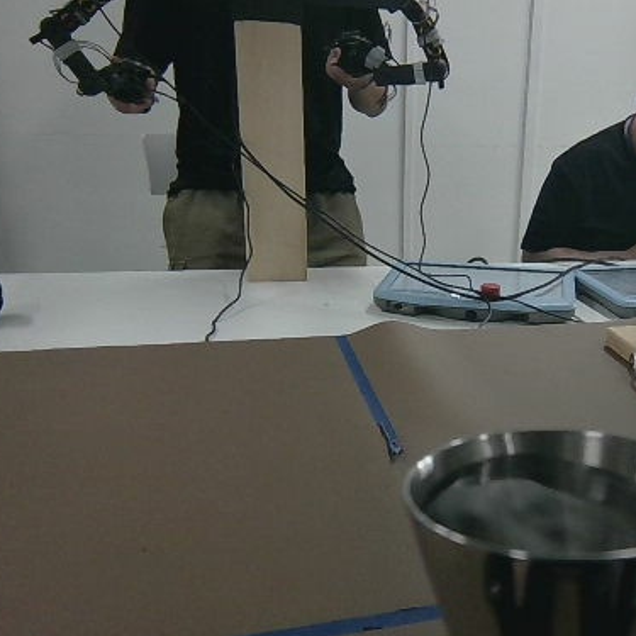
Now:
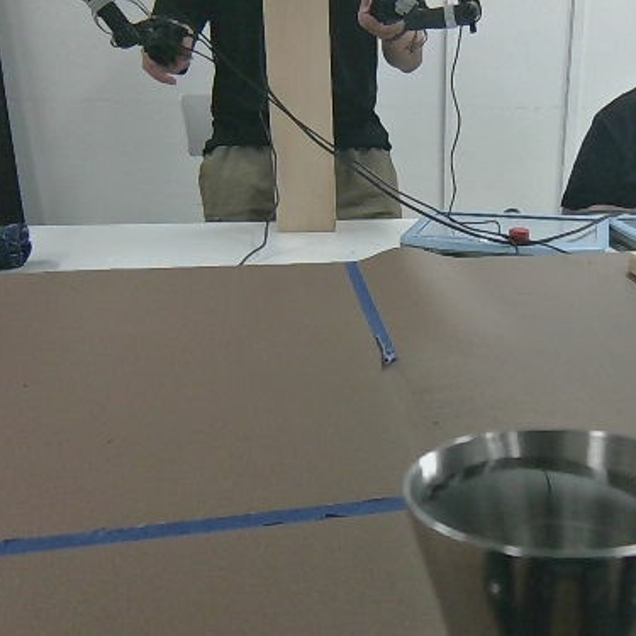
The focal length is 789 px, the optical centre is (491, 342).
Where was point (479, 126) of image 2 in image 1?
[438, 163]
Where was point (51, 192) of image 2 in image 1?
[3, 227]
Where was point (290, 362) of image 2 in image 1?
[302, 454]
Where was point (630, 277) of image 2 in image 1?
[607, 351]
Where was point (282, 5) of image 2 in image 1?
[257, 63]
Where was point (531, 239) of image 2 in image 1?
[502, 295]
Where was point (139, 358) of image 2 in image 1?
[155, 453]
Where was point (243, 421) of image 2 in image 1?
[268, 524]
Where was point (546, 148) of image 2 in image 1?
[504, 185]
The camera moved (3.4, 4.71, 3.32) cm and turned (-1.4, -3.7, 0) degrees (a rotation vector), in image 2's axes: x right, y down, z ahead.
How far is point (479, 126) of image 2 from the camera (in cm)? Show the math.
Match in image 1: (438, 163)
Lens distortion: small
Corrected for the turn = (438, 163) rotated by (1.4, 3.7, 0) degrees = (489, 143)
Shift in y = 143 - 126 = 17 px
Pixels from centre = 143 - 342 = -199 px
Depth = (focal length · move down - pixels from centre · move ahead) / shift = (789 · 4.71 - (-199) · 3.32) / 17 = (3716.19 - (-660.68)) / 17 = 4376.87 / 17 = 257.5 cm
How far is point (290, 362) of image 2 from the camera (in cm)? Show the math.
Match in image 1: (302, 454)
Lens distortion: small
Corrected for the turn = (302, 454) rotated by (1.4, 3.7, 0) degrees = (356, 433)
Shift in y = 433 - 362 = 71 px
Pixels from centre = 433 - 342 = 91 px
Depth = (focal length · move down - pixels from centre · move ahead) / shift = (789 · 4.71 - 91 · 3.32) / 71 = (3716.19 - 302.12) / 71 = 3414.07 / 71 = 48.1 cm
